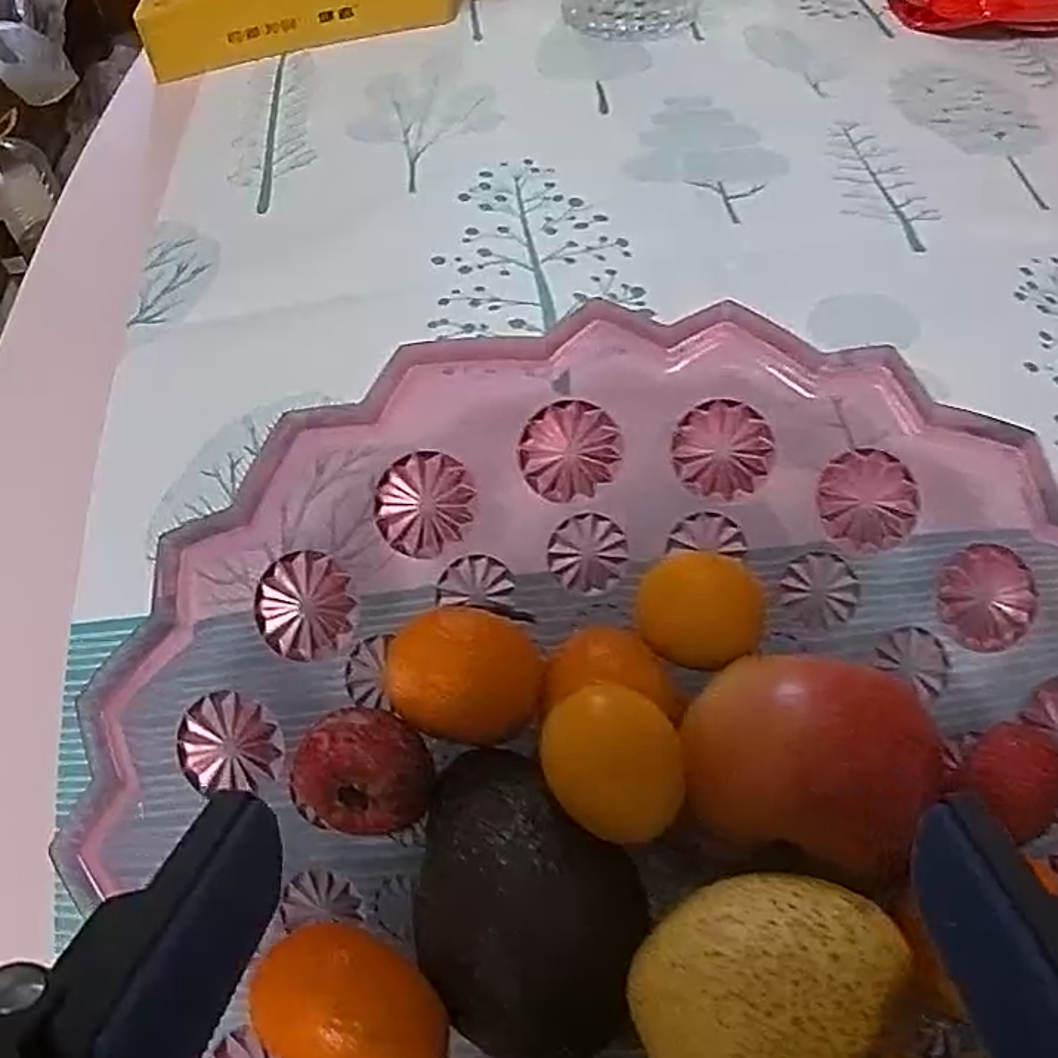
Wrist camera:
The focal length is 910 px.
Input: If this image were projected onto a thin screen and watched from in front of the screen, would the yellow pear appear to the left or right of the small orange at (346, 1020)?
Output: right
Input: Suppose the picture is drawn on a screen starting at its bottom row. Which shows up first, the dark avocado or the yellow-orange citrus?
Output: the dark avocado
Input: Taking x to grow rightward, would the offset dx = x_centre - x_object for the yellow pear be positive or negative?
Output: negative
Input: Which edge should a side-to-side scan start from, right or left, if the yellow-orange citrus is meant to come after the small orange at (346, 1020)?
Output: left
